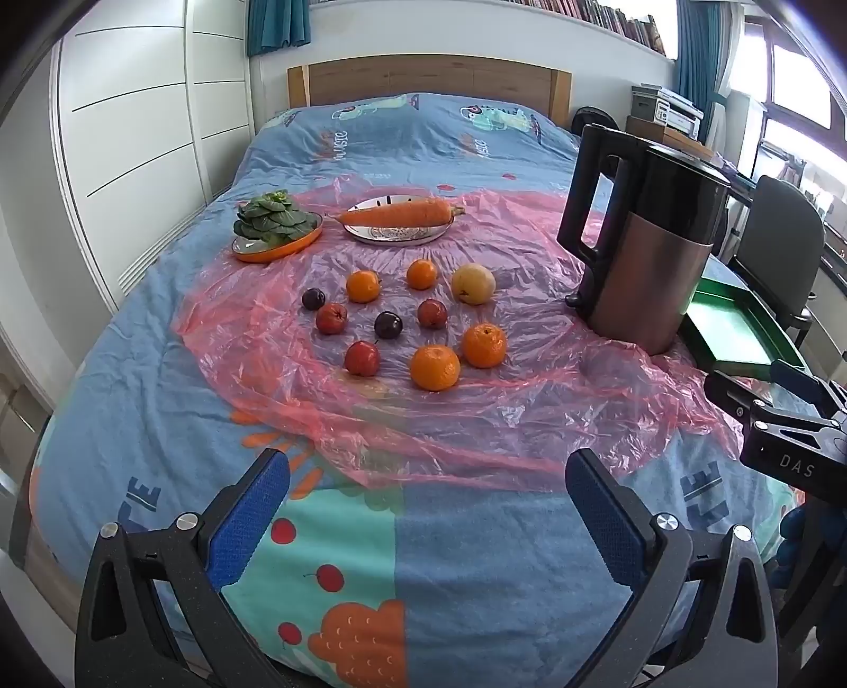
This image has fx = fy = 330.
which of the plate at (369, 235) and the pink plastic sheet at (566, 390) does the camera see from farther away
The plate.

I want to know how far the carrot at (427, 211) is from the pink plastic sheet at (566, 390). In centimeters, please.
Roughly 36.3 centimeters.

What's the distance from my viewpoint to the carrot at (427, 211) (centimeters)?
Roughly 49.4 centimeters.

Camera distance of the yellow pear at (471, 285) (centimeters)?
Roughly 36.7 centimeters.

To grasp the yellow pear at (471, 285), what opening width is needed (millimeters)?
Roughly 52 millimeters.

